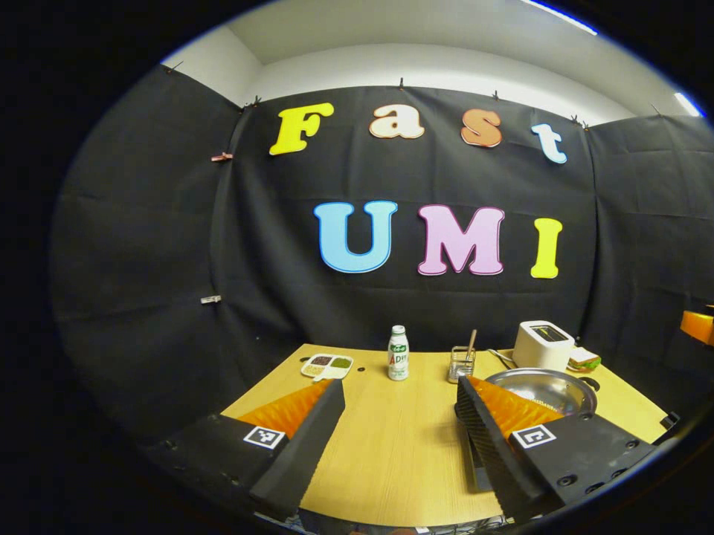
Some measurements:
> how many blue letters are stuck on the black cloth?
there are two blue letters.
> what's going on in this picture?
a gripper with two orange and black fingers is held over a light wooden table with some kitchen things on it, in front of a black cloth with colourful letters.
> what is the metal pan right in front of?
the white appliance
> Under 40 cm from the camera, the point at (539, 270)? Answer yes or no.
No
